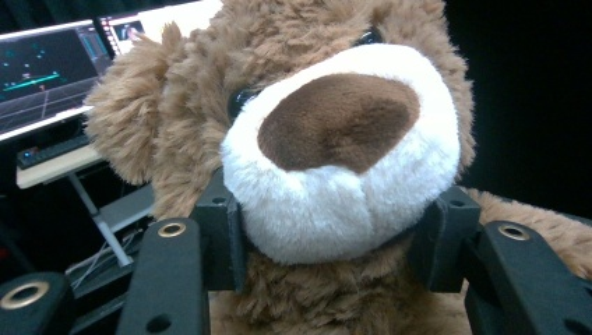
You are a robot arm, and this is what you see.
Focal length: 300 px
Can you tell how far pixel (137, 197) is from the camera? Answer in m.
1.605
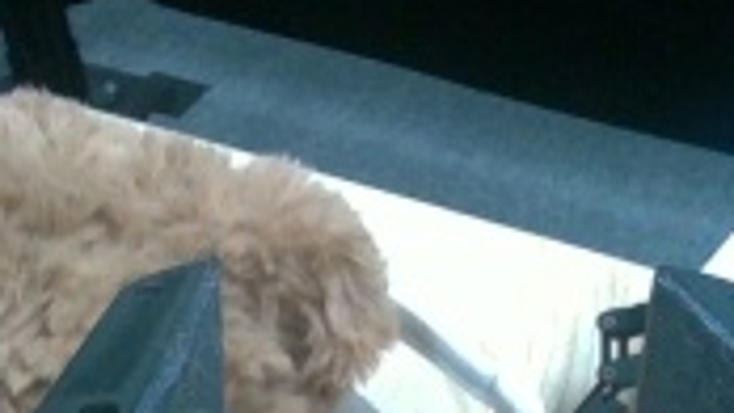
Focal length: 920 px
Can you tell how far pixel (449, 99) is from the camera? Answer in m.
1.667
